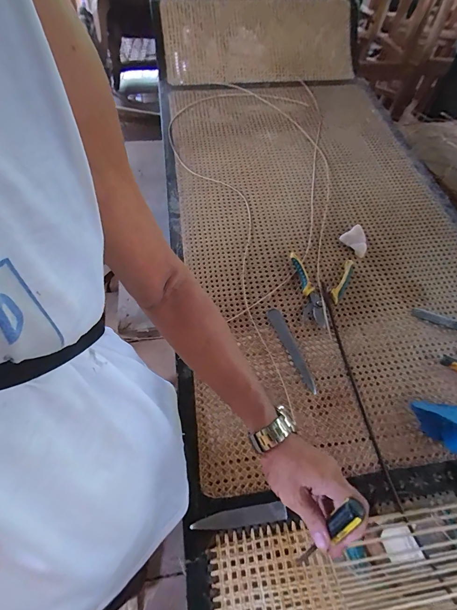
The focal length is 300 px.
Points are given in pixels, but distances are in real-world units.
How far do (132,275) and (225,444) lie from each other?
331mm

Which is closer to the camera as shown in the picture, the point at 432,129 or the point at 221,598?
the point at 221,598

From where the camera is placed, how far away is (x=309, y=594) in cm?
39.1

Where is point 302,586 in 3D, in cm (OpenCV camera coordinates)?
(9.8, 37.0, 39.8)

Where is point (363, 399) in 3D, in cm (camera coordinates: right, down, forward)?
(24.3, 17.0, 54.5)

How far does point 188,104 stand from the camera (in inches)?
39.89

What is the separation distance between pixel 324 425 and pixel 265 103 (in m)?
1.04

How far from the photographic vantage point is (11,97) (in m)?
0.15

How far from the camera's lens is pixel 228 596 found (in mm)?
398

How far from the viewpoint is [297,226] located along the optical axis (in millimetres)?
747

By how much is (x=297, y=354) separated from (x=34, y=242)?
49.6 cm

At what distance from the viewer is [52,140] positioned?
0.549 feet

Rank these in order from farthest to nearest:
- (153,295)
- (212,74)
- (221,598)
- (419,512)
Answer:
(212,74), (419,512), (221,598), (153,295)

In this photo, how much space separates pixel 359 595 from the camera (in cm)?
39.0

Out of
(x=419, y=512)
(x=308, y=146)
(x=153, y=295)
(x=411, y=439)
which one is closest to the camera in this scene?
(x=153, y=295)

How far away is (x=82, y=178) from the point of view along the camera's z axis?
0.19 m

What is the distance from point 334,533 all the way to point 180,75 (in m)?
1.42

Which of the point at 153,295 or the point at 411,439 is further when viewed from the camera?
the point at 411,439

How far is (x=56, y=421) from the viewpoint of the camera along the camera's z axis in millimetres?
219

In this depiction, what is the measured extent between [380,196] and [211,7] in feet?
3.48

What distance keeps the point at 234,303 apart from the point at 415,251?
17.97 inches

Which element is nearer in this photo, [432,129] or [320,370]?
[320,370]

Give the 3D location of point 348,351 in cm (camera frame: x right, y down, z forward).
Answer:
(23.5, 9.1, 58.9)
